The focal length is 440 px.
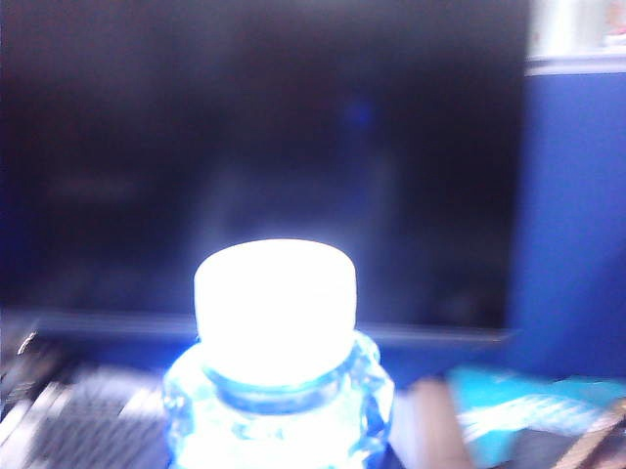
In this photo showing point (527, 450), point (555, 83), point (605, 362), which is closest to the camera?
point (527, 450)

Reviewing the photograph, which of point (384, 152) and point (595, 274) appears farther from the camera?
point (595, 274)

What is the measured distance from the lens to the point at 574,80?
491mm

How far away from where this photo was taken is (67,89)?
16.70 inches

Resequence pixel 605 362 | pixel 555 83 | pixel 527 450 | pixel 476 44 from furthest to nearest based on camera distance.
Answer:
1. pixel 605 362
2. pixel 555 83
3. pixel 527 450
4. pixel 476 44

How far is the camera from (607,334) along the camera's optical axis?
575 millimetres

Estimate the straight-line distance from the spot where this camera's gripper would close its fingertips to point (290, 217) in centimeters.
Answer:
34.5

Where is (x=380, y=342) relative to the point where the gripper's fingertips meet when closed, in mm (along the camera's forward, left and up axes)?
(365, -72, -76)

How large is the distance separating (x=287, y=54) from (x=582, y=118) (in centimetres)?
34.2

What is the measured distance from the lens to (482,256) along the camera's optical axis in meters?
0.428

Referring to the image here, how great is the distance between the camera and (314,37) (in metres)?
0.388

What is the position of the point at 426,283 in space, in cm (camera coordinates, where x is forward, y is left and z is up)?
(44.1, -10.7, -5.0)

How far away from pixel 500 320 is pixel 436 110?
216 millimetres

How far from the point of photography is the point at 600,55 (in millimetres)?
495

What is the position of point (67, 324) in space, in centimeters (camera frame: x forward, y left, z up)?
(50.0, 28.1, -10.3)

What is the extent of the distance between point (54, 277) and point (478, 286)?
0.447 meters

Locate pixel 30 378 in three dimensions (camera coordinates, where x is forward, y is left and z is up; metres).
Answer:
(0.598, 0.386, -0.195)

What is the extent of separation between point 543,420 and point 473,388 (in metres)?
0.089

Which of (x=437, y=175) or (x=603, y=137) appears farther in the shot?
(x=603, y=137)

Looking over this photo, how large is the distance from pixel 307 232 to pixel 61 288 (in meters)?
0.282

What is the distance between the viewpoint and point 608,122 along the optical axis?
1.635 ft

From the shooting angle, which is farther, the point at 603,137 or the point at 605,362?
the point at 605,362

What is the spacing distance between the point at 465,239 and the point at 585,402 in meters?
0.277

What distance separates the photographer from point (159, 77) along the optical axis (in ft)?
1.350

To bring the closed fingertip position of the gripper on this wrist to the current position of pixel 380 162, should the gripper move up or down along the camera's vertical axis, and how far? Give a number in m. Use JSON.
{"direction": "up", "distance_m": 0.103}

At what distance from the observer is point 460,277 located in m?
0.436

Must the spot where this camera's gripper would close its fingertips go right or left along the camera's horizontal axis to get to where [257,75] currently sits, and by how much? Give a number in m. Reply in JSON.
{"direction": "left", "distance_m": 0.046}
